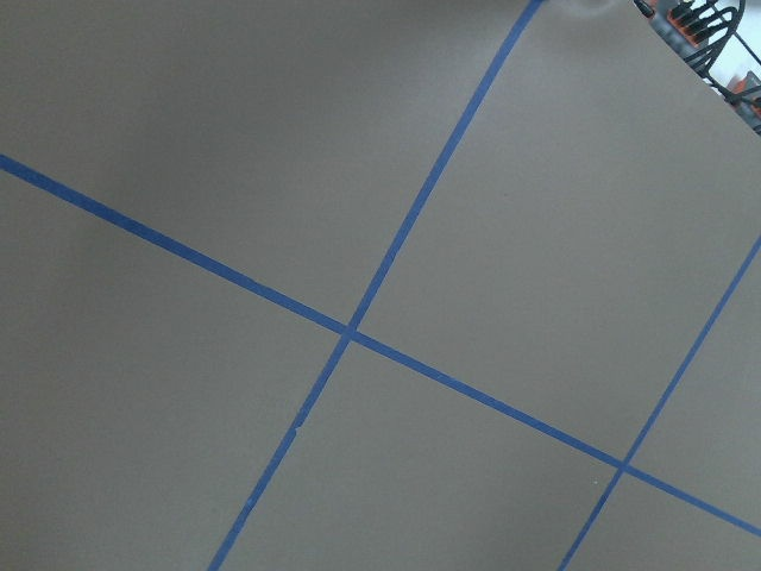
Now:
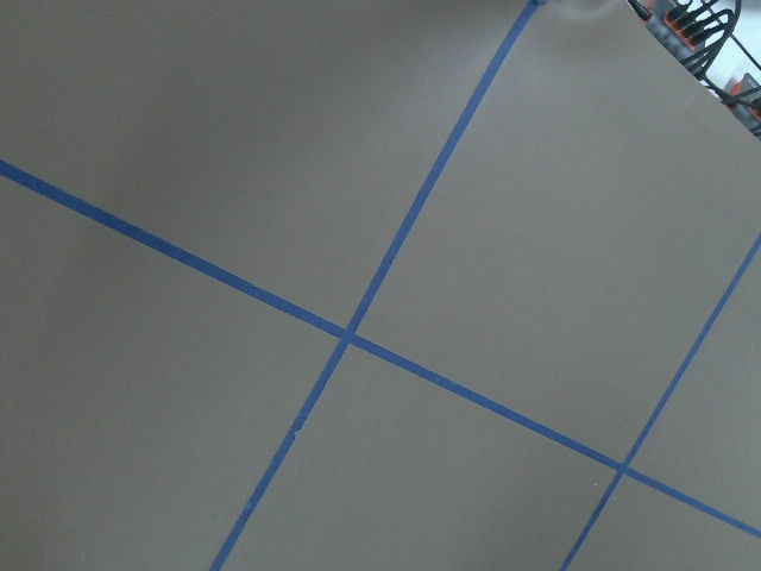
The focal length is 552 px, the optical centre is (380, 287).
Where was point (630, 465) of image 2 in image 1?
[631, 463]
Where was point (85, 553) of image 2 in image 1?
[84, 550]
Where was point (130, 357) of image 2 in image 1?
[130, 353]
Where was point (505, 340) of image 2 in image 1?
[507, 338]
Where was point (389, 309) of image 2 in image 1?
[390, 307]
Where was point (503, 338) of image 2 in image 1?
[504, 336]
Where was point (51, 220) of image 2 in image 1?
[52, 215]
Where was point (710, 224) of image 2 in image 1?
[712, 222]
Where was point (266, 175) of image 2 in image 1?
[268, 171]
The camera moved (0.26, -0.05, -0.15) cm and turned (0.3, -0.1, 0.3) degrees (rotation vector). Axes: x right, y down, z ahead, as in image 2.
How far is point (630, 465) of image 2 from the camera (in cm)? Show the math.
Same point in image 1: (631, 463)
Lens distortion: small
Without the rotation = (631, 463) rotated by (-0.3, 0.1, -0.3) degrees = (634, 465)
Shift in x = 634 - 630 = 4 px, too small to triangulate
Depth: about 66.4 cm
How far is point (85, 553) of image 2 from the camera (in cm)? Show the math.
Same point in image 1: (84, 550)
Lens distortion: small
Without the rotation = (84, 550) rotated by (-0.3, 0.1, -0.3) degrees = (86, 555)
Shift in y = 555 - 553 = 2 px, too small to triangulate
Depth: about 48.2 cm
